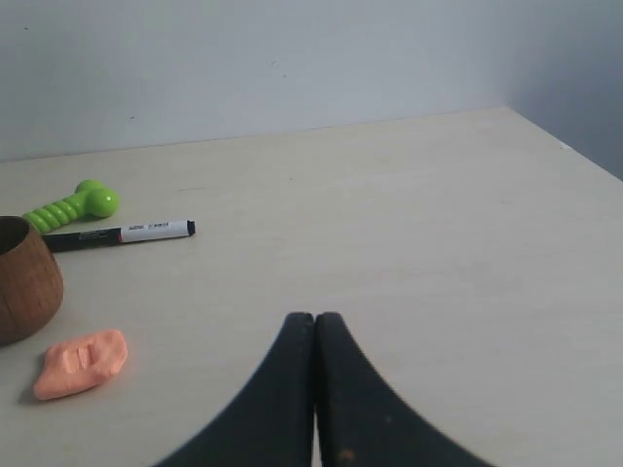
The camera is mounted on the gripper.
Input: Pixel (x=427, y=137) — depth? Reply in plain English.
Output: Seen from the camera, pixel (x=427, y=137) lies at a depth of 0.661 metres.
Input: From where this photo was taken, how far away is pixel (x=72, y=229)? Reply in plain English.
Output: Pixel (x=72, y=229) has a depth from the camera of 0.506 metres.
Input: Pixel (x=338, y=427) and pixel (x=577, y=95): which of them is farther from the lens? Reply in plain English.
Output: Comparing pixel (x=577, y=95) and pixel (x=338, y=427), the more distant object is pixel (x=577, y=95).
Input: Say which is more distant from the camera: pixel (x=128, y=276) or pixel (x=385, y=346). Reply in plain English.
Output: Of the two, pixel (x=128, y=276) and pixel (x=385, y=346), the farther is pixel (x=128, y=276).
